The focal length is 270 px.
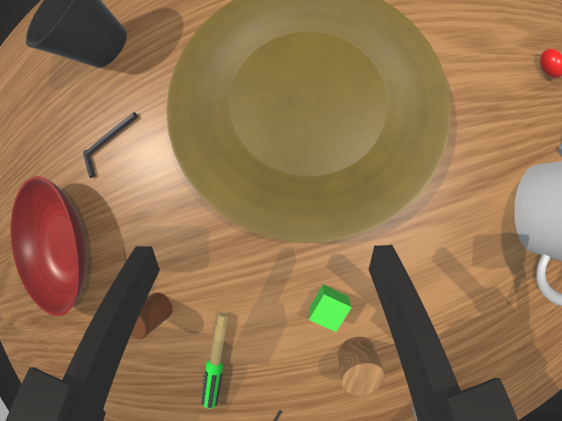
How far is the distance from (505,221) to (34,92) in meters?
0.603

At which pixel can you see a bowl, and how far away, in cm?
[48,246], 24.3 cm

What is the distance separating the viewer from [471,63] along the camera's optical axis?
0.595ft

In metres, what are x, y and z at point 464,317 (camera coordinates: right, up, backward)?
(0.172, -0.100, -0.195)

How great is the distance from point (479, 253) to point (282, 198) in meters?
0.184

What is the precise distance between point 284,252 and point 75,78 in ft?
1.069

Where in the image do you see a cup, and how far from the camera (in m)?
[77,31], 0.152 m

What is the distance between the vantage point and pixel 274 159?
205 millimetres

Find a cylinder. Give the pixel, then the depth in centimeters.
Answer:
(360, 367), 16.6 centimeters

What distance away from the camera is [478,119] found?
185mm

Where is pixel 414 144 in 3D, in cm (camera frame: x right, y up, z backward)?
(10.2, 5.0, -18.1)

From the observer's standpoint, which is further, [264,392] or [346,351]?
[264,392]

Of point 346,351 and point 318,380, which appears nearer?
point 346,351

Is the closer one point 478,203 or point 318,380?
point 478,203

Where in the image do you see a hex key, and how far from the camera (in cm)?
(104,140), 22.2 cm

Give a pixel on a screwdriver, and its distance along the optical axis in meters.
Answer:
[214,366], 0.211 meters

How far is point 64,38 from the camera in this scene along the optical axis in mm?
146

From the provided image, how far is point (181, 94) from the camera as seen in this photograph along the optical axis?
7.64 inches

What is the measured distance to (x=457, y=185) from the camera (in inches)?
7.54

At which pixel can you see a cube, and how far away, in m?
(329, 308), 0.186 m

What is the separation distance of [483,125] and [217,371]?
332 mm

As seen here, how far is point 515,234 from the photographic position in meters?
0.185

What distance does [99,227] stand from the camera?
23.4 cm
